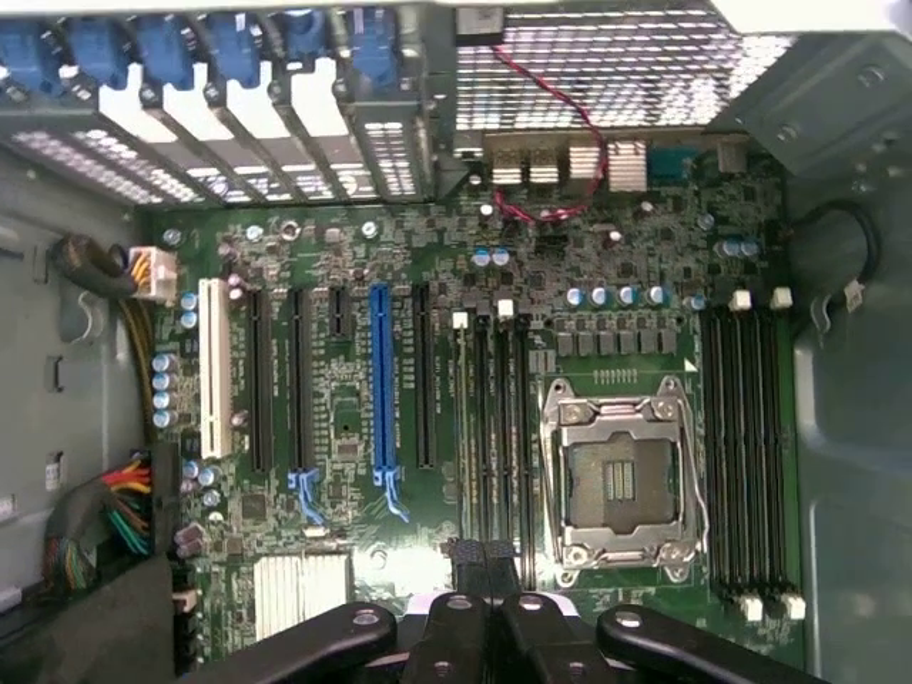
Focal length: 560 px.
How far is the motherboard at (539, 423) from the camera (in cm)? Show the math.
Physical size ~ 31.6 cm
Opposite edges: (174, 440), (793, 412)
Size in the image = sqrt((793 - 174)**2 + (440 - 412)**2) = 620 px
Distance = focal length * physical size / size in the image = 560 * 31.6 / 620 = 28.5 cm
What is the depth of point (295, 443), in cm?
27.6
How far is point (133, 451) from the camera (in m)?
0.260
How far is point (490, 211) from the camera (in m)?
0.276
